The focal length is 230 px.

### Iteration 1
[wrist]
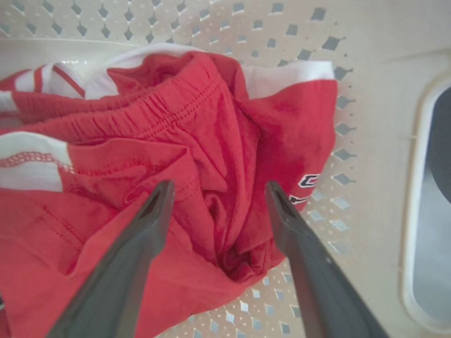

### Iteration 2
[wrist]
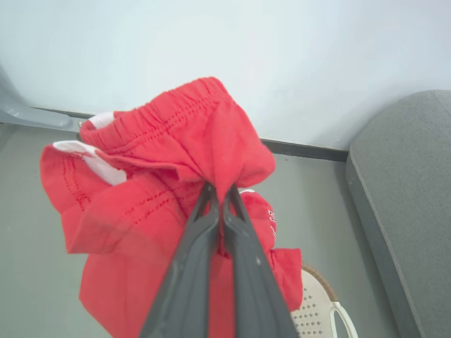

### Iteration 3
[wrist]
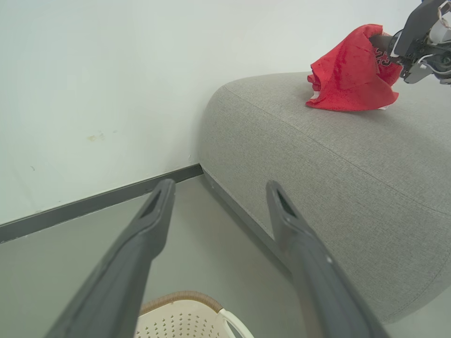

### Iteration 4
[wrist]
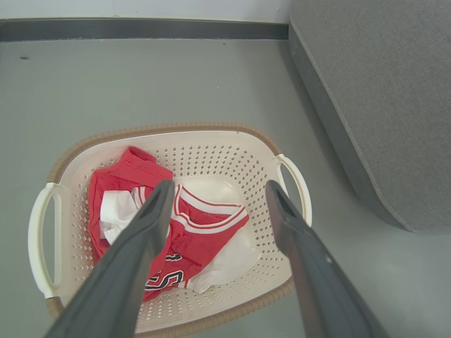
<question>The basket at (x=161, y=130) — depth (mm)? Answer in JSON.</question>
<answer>{"result_mm": 309}</answer>
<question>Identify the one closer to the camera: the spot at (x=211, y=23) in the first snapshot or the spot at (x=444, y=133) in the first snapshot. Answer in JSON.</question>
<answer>{"result": "spot at (x=211, y=23) in the first snapshot"}</answer>
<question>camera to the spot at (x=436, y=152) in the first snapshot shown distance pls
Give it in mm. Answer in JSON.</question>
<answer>{"result_mm": 243}</answer>
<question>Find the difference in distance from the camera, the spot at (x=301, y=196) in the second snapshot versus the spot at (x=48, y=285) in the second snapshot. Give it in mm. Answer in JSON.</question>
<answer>{"result_mm": 255}</answer>
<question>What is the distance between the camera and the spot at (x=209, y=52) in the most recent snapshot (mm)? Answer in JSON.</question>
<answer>{"result_mm": 581}</answer>
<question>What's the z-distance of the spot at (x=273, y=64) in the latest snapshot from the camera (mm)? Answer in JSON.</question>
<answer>{"result_mm": 622}</answer>
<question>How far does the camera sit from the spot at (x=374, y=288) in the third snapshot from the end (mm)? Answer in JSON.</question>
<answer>{"result_mm": 515}</answer>
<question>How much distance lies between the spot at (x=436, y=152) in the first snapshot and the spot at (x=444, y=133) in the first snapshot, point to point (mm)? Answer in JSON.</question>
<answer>{"result_mm": 22}</answer>
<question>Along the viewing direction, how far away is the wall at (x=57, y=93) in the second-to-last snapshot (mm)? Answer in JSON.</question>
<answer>{"result_mm": 405}</answer>
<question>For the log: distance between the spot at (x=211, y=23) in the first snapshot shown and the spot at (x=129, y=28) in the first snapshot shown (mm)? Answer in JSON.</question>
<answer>{"result_mm": 61}</answer>
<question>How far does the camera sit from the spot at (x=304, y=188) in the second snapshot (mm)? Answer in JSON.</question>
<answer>{"result_mm": 643}</answer>
